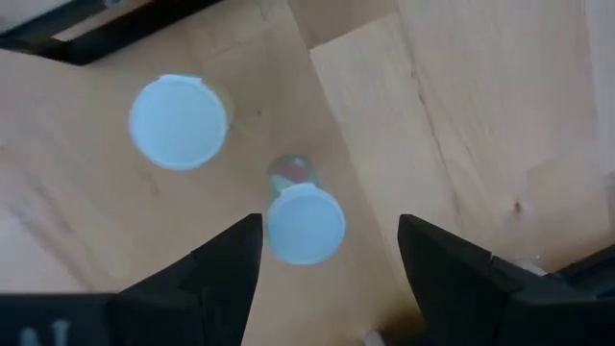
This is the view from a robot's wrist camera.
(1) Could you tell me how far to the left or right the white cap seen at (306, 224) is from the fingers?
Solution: For the white cap seen at (306, 224): 11 millimeters left.
